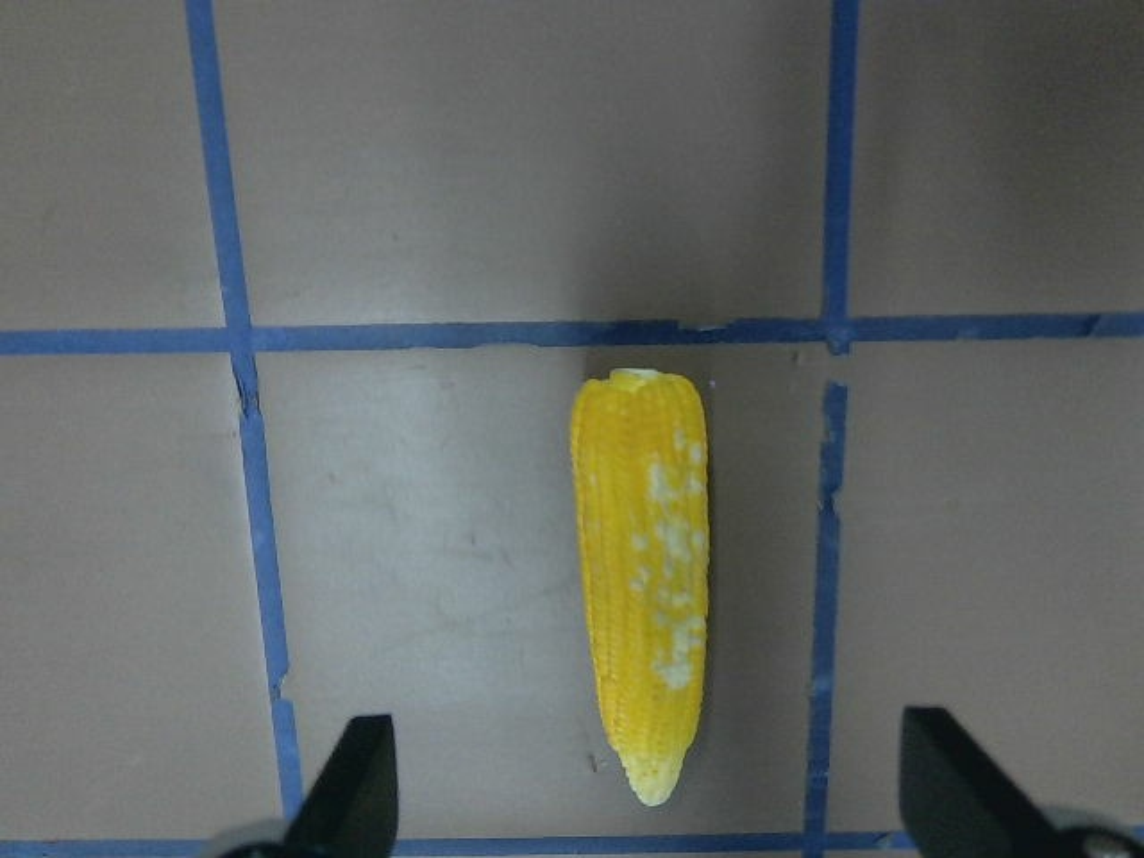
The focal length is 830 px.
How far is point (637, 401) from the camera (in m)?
0.298
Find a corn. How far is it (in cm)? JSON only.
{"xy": [637, 420], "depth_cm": 29.6}
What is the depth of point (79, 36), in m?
0.307
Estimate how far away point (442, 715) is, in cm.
37.5
